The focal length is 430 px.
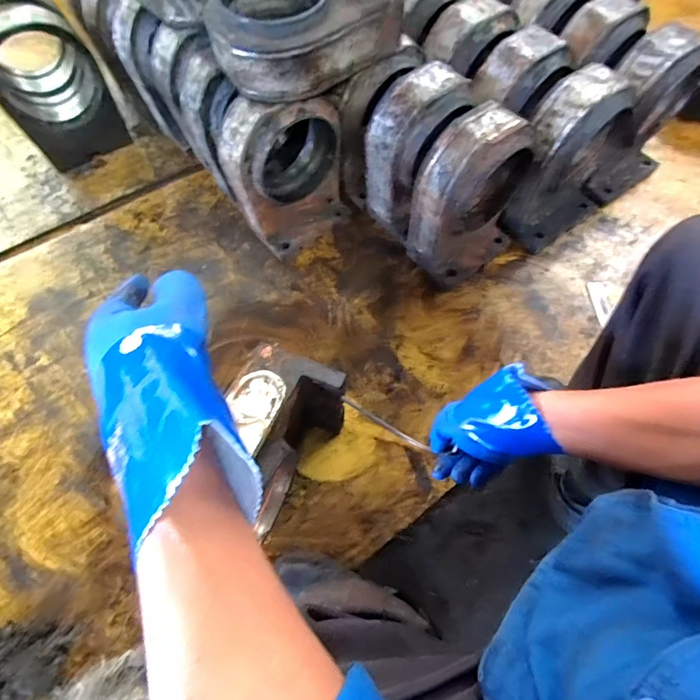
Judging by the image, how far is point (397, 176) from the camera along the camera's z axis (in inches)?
32.75

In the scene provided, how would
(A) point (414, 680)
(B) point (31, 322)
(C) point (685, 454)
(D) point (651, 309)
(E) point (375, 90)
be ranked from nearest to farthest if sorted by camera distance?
(A) point (414, 680) < (C) point (685, 454) < (D) point (651, 309) < (E) point (375, 90) < (B) point (31, 322)

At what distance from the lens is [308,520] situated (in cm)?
72.6

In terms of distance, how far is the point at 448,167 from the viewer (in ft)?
2.355

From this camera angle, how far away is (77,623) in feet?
2.167

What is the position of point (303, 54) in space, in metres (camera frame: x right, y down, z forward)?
(-0.072, -0.461, 0.670)

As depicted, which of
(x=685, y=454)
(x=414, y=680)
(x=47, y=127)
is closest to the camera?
(x=414, y=680)

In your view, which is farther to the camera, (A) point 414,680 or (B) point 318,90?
(B) point 318,90

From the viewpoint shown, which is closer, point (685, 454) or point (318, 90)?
point (685, 454)

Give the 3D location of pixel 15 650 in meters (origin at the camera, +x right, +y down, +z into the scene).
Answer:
(-0.478, 0.430, 0.614)

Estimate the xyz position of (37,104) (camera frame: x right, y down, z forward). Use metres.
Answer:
(-0.740, -0.580, 1.016)

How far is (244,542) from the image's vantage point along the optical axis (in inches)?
9.09

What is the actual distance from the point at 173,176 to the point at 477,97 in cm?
75.1

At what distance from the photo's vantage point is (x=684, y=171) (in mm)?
1135

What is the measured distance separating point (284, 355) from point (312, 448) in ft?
0.755

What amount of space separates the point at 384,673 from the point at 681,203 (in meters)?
1.270

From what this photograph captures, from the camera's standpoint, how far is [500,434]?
500 millimetres

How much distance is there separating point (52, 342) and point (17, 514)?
0.337m

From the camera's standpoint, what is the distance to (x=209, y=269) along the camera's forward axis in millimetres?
958

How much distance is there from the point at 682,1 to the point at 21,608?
262.9 centimetres

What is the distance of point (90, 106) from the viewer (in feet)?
3.348

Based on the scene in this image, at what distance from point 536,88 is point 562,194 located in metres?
0.239

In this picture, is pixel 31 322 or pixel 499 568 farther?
pixel 31 322
